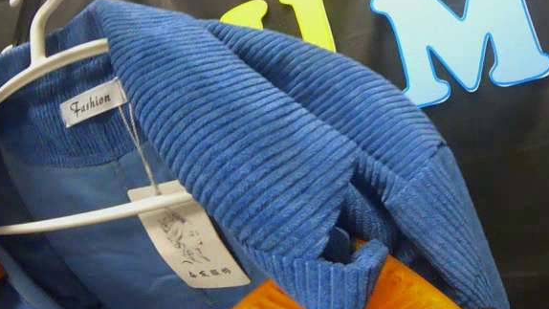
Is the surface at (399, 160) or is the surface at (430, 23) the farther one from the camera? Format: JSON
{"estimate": "surface at (430, 23)"}
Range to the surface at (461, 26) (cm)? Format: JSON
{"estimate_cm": 46.4}
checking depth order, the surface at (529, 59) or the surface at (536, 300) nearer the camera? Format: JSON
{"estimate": "surface at (529, 59)"}
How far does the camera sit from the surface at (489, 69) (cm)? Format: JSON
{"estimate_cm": 46.5}
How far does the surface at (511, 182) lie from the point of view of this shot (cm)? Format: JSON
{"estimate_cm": 50.4}
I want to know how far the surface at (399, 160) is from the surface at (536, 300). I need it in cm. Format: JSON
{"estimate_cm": 89.7}
